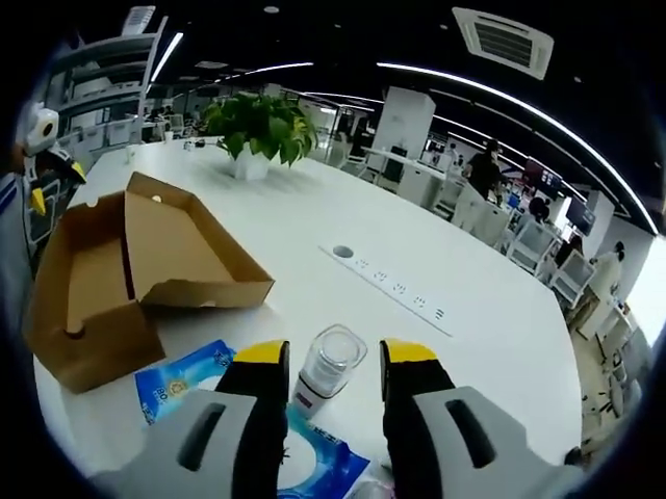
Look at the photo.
In terms of distance to the camera, which is greater: point 507,227 or point 400,279?
point 507,227

If I'm looking through this camera, how far away is point 378,303 in metres? Number only.
0.32

Point 184,89 — depth in metres? Number only.
3.98

Give me the depth of point 471,379. Give it in metres. Number only.
0.22

What's the distance from my viewpoint to point 442,122 in metres? Number only.
4.78

Please report the distance between the lens and point 461,129. Give it in metres. Number only.
4.59

